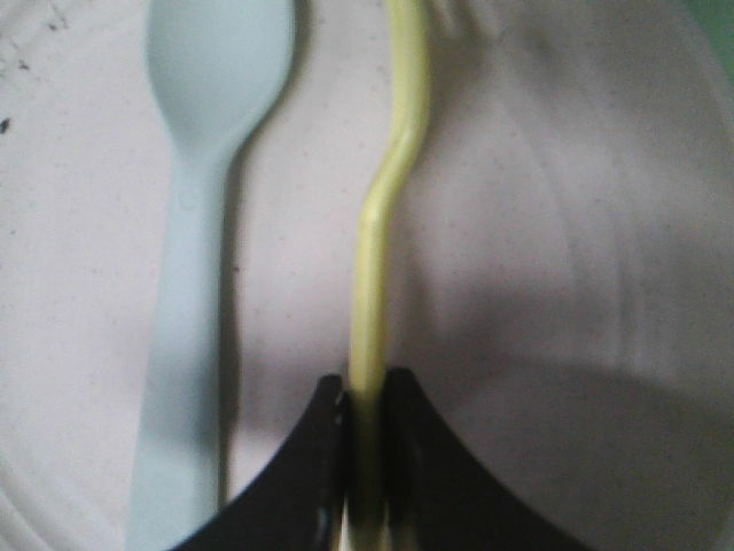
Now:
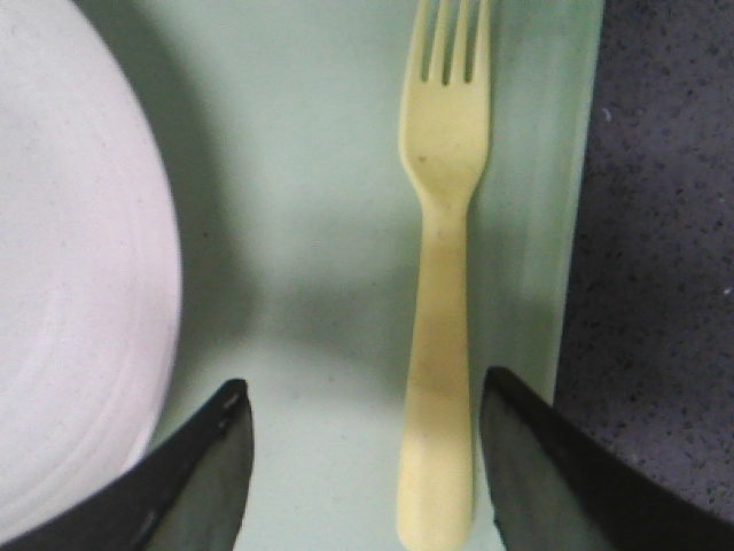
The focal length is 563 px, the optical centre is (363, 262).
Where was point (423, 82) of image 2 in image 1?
out of view
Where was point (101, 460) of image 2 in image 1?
out of view
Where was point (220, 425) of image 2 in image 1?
on the gripper
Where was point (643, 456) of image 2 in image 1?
out of view
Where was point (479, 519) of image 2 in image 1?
out of view
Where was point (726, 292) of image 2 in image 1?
out of view
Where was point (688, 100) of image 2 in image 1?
out of view
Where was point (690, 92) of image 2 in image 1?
out of view
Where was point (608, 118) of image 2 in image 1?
out of view
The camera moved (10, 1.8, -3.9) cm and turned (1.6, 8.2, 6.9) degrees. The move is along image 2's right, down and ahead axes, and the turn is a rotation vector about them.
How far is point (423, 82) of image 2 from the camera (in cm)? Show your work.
Same point in image 1: out of view, so can't triangulate
Depth ≈ 15.7 cm
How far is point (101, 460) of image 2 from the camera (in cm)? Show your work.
Same point in image 1: out of view, so can't triangulate
Depth ≈ 14.8 cm
